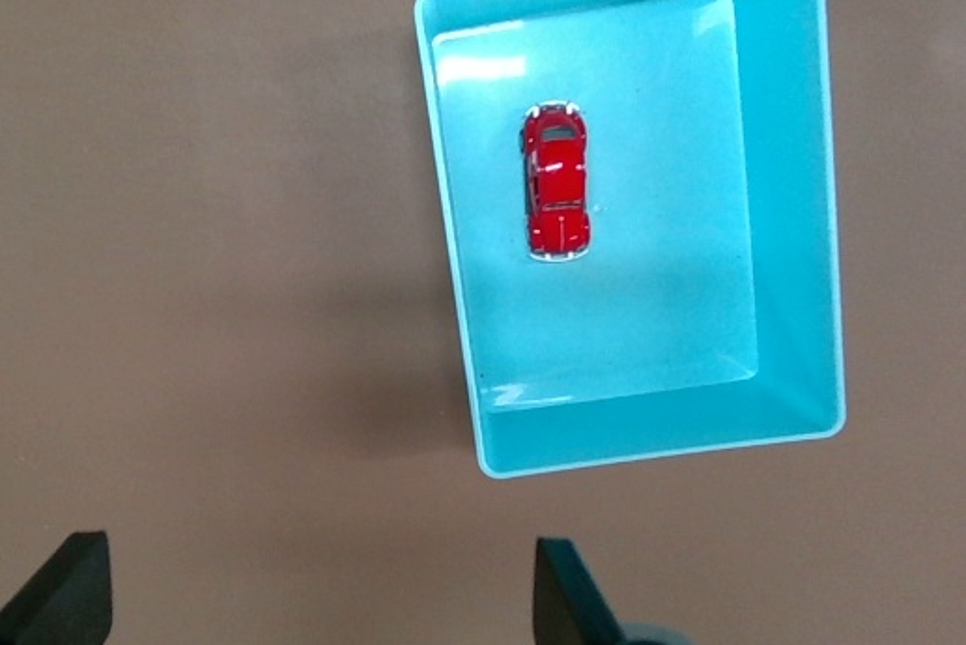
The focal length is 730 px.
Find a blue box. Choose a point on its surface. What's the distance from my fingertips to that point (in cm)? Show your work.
Where the fingertips would meet: pixel (328, 556), depth: about 16.4 cm
Blue box: pixel (690, 337), depth: about 55.8 cm
Ahead = object depth - fingertip depth = 55.8 - 16.4 = 39.4 cm
Right of the fingertips: about 25.4 cm
Down from the fingertips: about -2.5 cm
Straight-line distance = sqrt(ahead^2 + right^2 + down^2) = sqrt(39.4^2 + 25.4^2 + (-2.5)^2) = 46.9 cm
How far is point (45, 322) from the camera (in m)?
0.589
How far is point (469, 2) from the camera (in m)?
0.472
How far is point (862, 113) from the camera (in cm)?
52.1
